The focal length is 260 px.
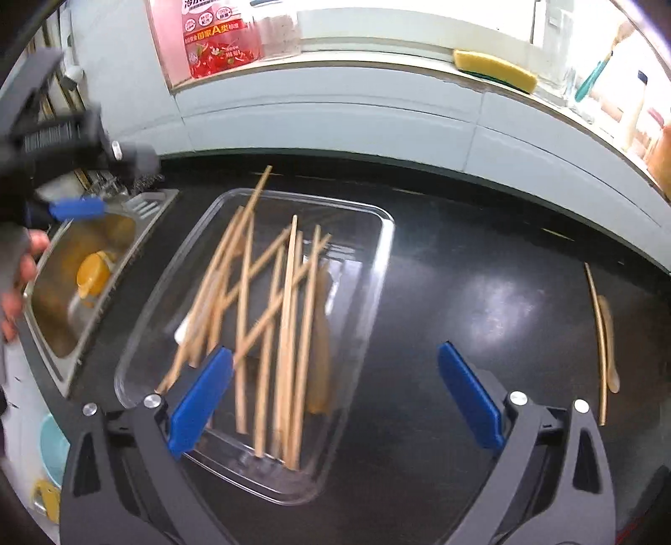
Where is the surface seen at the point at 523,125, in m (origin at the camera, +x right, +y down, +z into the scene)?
(0.219, -0.178, 0.204)

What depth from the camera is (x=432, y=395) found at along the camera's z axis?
194 millimetres

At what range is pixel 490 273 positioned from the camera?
0.26m

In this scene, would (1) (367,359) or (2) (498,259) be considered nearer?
(1) (367,359)

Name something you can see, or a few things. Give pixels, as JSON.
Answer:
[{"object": "yellow sponge", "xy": [495, 71]}, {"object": "clear glass tray", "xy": [377, 268]}, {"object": "small wooden spoon", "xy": [608, 344]}, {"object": "steel sink", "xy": [62, 344]}, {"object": "red packet", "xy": [217, 42]}, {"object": "yellow cup", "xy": [94, 273]}]

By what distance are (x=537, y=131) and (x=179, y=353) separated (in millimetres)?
462

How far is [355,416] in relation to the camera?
0.19 m

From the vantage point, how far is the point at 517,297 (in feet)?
0.78

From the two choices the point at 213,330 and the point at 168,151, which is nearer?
the point at 213,330

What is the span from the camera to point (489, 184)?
28.5 cm

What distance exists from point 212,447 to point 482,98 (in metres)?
0.44

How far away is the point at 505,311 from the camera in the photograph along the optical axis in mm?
231

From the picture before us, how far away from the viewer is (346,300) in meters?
0.25

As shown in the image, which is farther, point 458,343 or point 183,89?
point 183,89

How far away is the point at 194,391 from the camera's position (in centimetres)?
7.5

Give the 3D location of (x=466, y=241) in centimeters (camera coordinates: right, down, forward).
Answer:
(15.7, -4.2, 28.4)

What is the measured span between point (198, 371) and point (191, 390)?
0.01m

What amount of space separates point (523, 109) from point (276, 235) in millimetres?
333
